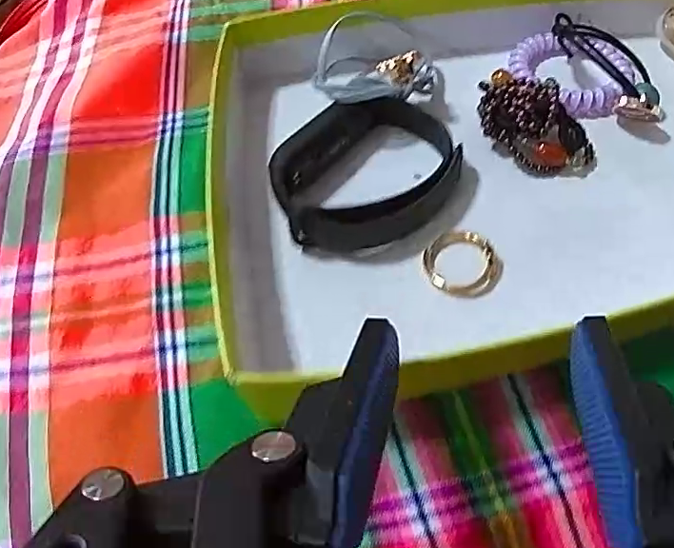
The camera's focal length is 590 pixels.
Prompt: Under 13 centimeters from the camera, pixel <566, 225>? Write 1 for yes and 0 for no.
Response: 0

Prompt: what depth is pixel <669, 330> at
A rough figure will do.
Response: 16 centimeters

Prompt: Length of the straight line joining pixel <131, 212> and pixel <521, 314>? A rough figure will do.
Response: 14 centimeters

